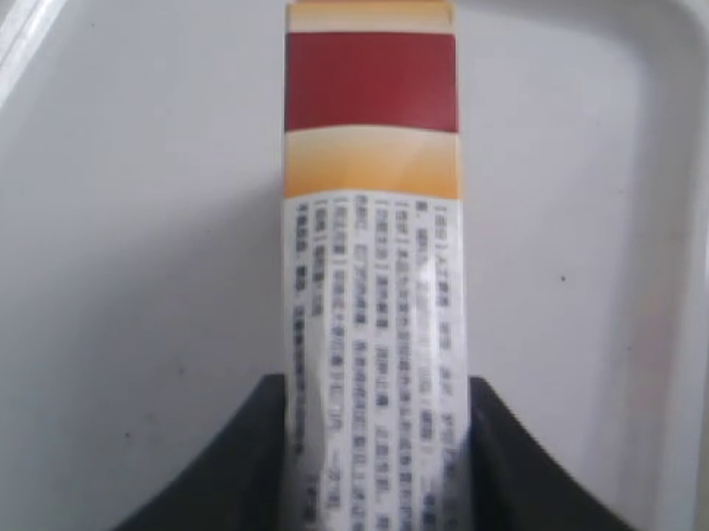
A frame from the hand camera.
When pixel (693,114) and pixel (274,486) are compared by camera distance, the farther is pixel (693,114).
Of pixel (371,130) and pixel (87,253), the one in front from the camera's view is pixel (371,130).
Measured from the camera, pixel (393,321) is 96 mm away.
The estimated depth of pixel (87,155) from the camera is 192 mm.
Looking through the camera, pixel (221,107) is about 194 mm away.
Pixel (221,107) and pixel (87,155) are 37 mm apart.
From pixel (274,486) to pixel (87,253) it is 111 mm.
